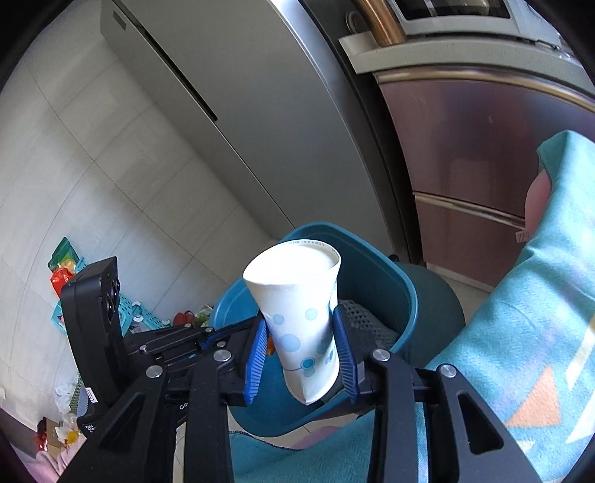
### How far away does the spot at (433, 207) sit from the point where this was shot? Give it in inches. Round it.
21 in

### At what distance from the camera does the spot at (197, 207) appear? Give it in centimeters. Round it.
116 cm

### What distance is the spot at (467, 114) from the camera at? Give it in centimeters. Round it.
27 cm

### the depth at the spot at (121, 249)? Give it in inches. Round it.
36 in

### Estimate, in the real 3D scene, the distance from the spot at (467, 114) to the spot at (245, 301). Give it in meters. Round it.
0.49 m

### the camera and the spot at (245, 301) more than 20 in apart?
no

